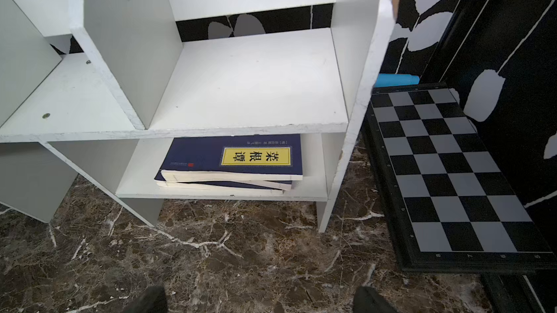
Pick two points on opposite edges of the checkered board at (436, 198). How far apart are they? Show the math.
Real span: about 20.7 cm
Edges: (389, 228), (494, 162)
Span in pixels = sqrt((494 - 389)^2 + (228 - 162)^2) = 124 px
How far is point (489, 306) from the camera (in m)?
0.305
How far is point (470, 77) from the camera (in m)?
0.453
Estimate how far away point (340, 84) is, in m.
0.212
